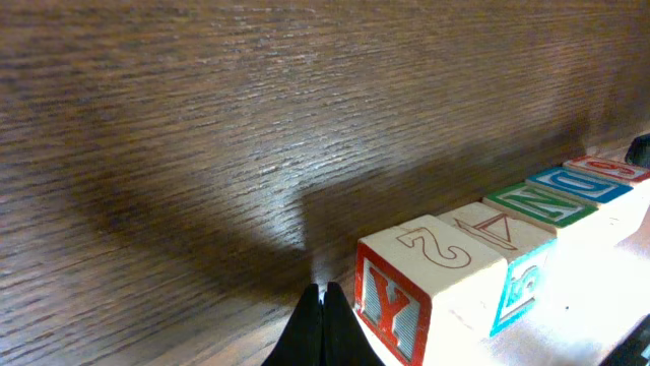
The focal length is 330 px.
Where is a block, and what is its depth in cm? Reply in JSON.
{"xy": [515, 238], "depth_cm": 10.5}
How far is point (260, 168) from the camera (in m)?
0.076
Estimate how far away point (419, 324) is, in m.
0.083
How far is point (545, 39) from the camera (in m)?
0.118
